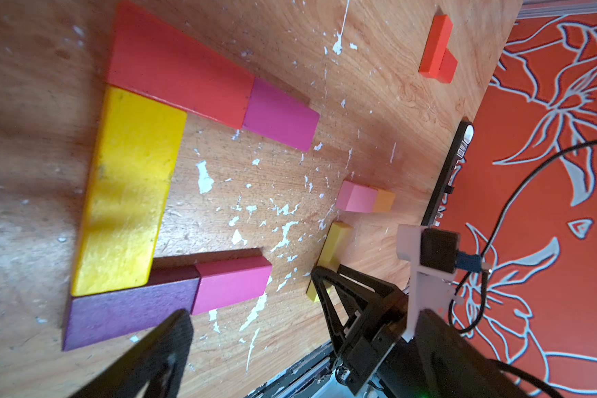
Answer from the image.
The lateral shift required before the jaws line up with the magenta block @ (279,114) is 14 mm to the left.
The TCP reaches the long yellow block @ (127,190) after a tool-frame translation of 79 mm to the left, 41 mm up and 30 mm forward.
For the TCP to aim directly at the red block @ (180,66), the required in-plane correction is 55 mm to the left and 88 mm up.
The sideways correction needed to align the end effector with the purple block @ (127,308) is 92 mm to the left.
